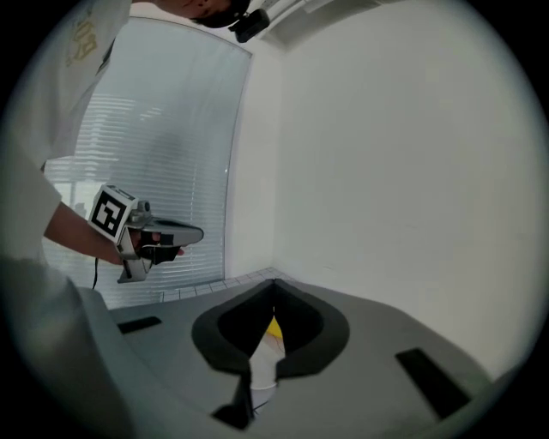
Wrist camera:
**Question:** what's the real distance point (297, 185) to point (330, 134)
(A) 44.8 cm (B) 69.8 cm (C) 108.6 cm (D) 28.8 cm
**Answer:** D

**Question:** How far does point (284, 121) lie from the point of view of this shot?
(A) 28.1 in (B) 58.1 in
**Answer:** A

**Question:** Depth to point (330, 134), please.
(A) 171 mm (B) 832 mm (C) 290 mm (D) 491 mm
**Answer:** D

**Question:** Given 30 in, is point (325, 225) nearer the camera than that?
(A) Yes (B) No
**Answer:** A

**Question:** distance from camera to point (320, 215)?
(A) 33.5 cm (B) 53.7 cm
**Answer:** B

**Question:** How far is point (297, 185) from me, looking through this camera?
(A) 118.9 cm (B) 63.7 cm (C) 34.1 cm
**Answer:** B

